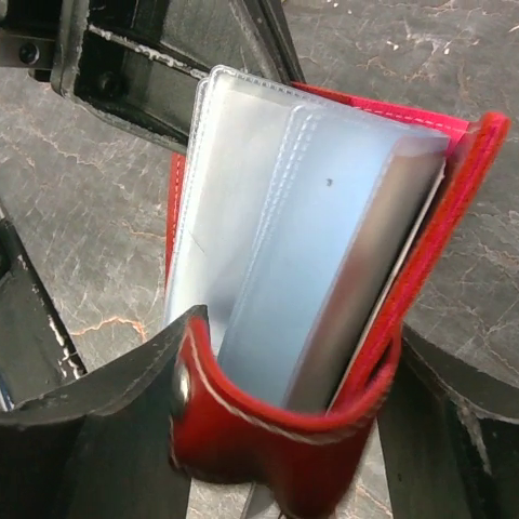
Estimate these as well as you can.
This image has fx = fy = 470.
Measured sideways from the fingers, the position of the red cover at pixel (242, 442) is 0.8 cm left.
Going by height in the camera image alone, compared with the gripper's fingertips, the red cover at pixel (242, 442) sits lower.
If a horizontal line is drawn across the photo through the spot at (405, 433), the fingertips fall above it.
